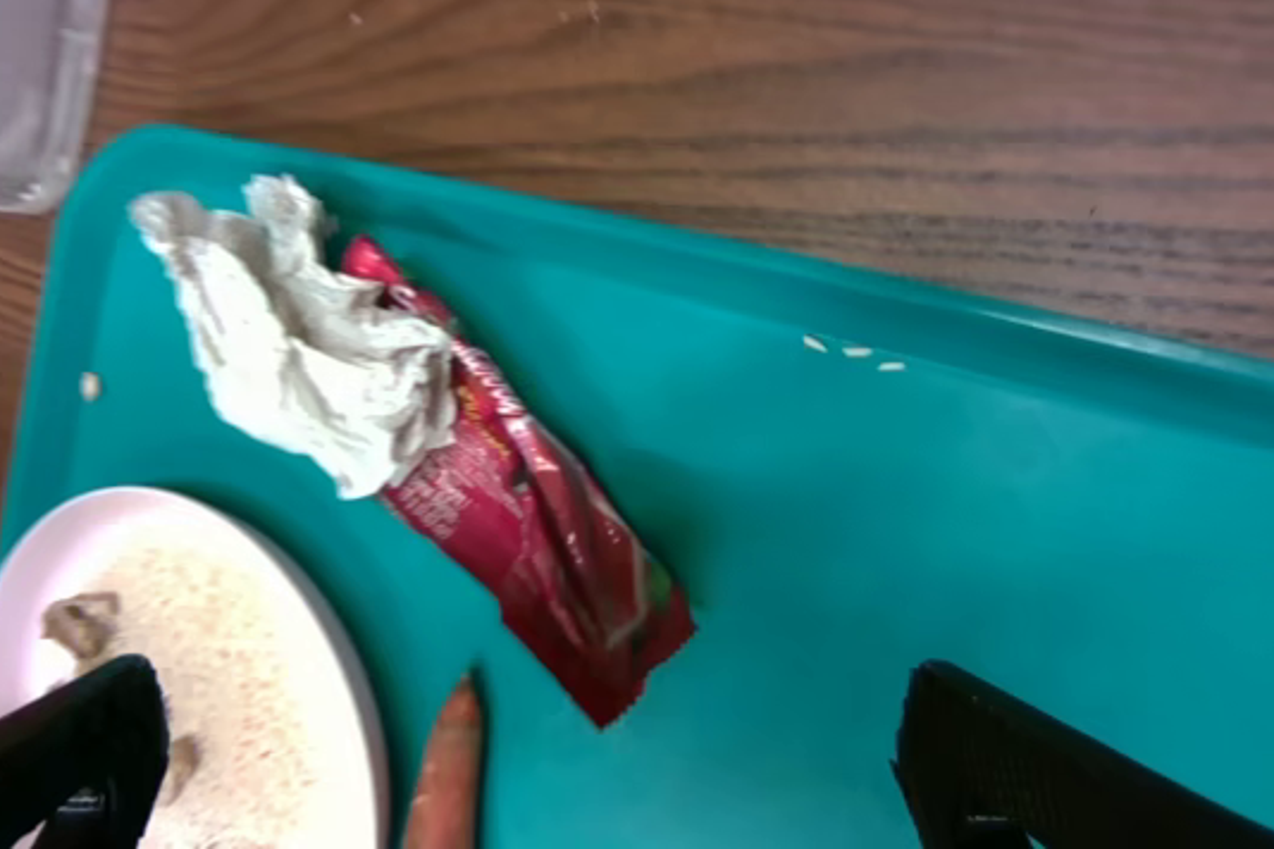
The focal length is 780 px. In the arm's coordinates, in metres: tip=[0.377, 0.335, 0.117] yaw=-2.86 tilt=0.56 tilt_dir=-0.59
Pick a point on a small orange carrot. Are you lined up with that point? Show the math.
Small orange carrot: pixel (444, 809)
Spot straight below the gripper: (699, 547)
Gap right in the picture ~ -0.068 m
Gap up in the picture ~ -0.077 m
Picture right, in the arm's axes = (cos(yaw), sin(yaw)) = (cos(-2.86), sin(-2.86)) = (-0.961, -0.278)
Picture up, in the arm's axes = (-sin(yaw), cos(yaw)) = (0.278, -0.961)
Move = gap right * picture right + gap up * picture up = -0.068 * (-0.961, -0.278) + (-0.077) * (0.278, -0.961) = (0.044, 0.093) m
New position = tip + move = (0.377, 0.335) + (0.044, 0.093) = (0.421, 0.428) m
Length of the move = sqrt(0.044**2 + 0.093**2) = 0.103 m
Lined up (within 0.02 m)? 0.103 >= 0.02, so no
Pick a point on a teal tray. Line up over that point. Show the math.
Teal tray: pixel (1005, 511)
Spot straight below the gripper: (699, 547)
Gap right in the picture ~ 0.070 m
Gap up in the picture ~ 0.013 m
Picture right, in the arm's axes = (cos(yaw), sin(yaw)) = (cos(-2.86), sin(-2.86)) = (-0.961, -0.278)
Picture up, in the arm's axes = (-sin(yaw), cos(yaw)) = (0.278, -0.961)
Move = gap right * picture right + gap up * picture up = 0.070 * (-0.961, -0.278) + 0.013 * (0.278, -0.961) = (-0.064, -0.032) m
New position = tip + move = (0.377, 0.335) + (-0.064, -0.032) = (0.313, 0.303) m
Length of the move = sqrt((-0.064)**2 + (-0.032)**2) = 0.072 m
Already lined up (within 0.02 m)? 0.072 >= 0.02, so no
